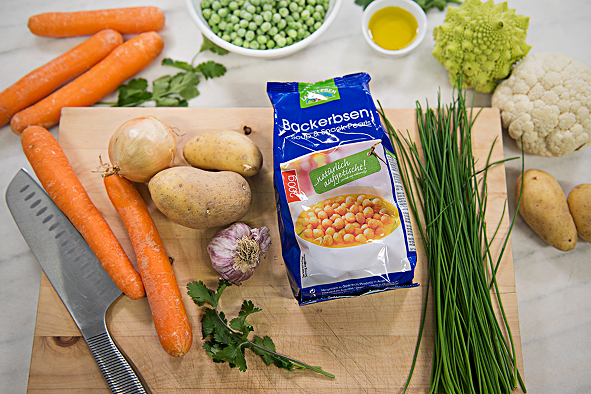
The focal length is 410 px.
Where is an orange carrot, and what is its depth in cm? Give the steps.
Pixel: (153, 267)
Opposite edges: (116, 174), (183, 354)
Apparent span = √((183 − 116)² + (354 − 174)²) = 192 px
True span ≈ 16.7 cm
Distance = focal length × true span ÷ apparent span = 410 × 16.7 ÷ 192 = 35.7 cm
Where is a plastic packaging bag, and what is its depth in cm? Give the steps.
Pixel: (338, 192)
Opposite edges: (317, 83), (357, 294)
Apparent span = √((357 − 317)² + (294 − 83)²) = 215 px
True span ≈ 17.4 cm
Distance = focal length × true span ÷ apparent span = 410 × 17.4 ÷ 215 = 33.2 cm
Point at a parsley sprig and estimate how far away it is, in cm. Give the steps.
Pixel: (236, 332)
Opposite edges: (186, 287), (333, 377)
Apparent span = √((333 − 186)² + (377 − 287)²) = 172 px
True span ≈ 14.5 cm
Distance = focal length × true span ÷ apparent span = 410 × 14.5 ÷ 172 = 34.6 cm
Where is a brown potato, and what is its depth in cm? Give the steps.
Pixel: (201, 196)
Opposite edges: (149, 188), (251, 201)
Apparent span = √((251 − 149)² + (201 − 188)²) = 103 px
True span ≈ 8.4 cm
Distance = focal length × true span ÷ apparent span = 410 × 8.4 ÷ 103 = 33.4 cm
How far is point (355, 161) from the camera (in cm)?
32.9
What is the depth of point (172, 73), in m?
0.437
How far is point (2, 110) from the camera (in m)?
0.417
